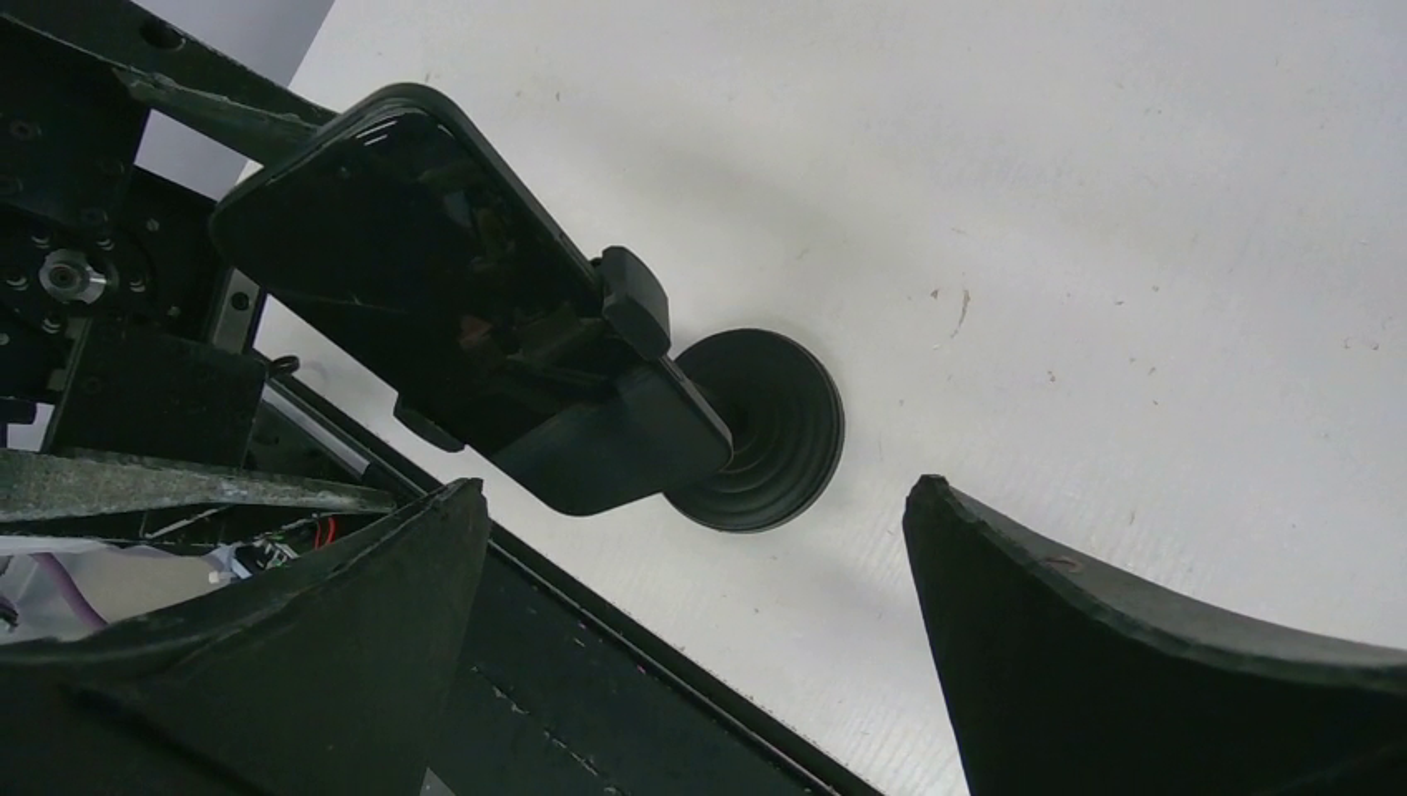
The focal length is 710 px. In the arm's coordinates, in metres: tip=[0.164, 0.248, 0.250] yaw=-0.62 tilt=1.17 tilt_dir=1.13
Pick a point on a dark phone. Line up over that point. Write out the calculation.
Dark phone: pixel (389, 231)
Going straight down, the gripper lands at: (867, 530)
Gap right in the image ≈ -0.064 m
Gap up in the image ≈ 0.059 m
Image right, in the arm's axes = (cos(yaw), sin(yaw)) = (cos(-0.62), sin(-0.62)) = (0.814, -0.581)
Image up, in the arm's axes = (-sin(yaw), cos(yaw)) = (0.581, 0.814)
Move = gap right · image right + gap up · image up = -0.064 · (0.814, -0.581) + 0.059 · (0.581, 0.814) = (-0.018, 0.085) m
Goal = tip + move = (0.164, 0.248) + (-0.018, 0.085) = (0.146, 0.333) m
Length of the move = √((-0.018)² + 0.085²) = 0.087 m
Lined up before the move (within 0.02 m)? 0.087 ≥ 0.02, so no
